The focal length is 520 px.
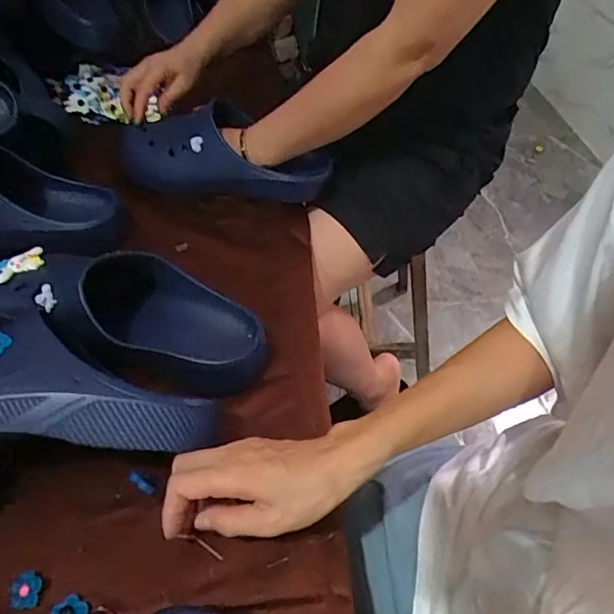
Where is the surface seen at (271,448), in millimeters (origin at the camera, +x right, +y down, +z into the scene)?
(-26, 101, 375)

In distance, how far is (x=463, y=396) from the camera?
394mm

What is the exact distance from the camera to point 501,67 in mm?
682

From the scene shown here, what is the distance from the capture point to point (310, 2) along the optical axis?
1.16 m

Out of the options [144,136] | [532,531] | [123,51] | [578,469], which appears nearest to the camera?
[578,469]

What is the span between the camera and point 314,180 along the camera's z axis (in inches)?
27.39

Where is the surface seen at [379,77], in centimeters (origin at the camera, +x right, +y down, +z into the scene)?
(8.5, -27.1, 61.9)

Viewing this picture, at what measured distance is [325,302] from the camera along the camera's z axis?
74.3 centimetres

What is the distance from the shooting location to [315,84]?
64.1 cm

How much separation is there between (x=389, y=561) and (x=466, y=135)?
543mm

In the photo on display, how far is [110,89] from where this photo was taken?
2.969 feet

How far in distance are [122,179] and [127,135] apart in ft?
0.30

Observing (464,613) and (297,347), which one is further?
(297,347)

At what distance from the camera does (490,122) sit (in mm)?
739

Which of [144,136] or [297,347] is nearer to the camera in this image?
[297,347]

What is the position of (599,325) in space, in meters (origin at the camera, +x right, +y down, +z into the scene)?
(0.190, 0.012, 0.340)

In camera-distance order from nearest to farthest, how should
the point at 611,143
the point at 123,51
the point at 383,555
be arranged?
the point at 383,555 → the point at 123,51 → the point at 611,143

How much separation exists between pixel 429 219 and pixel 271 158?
0.822ft

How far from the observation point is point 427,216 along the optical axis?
0.77 metres

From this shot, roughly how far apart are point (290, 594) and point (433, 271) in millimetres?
1300

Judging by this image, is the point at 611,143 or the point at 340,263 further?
the point at 611,143

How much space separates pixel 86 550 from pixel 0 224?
0.40 meters

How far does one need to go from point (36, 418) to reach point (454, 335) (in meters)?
1.20
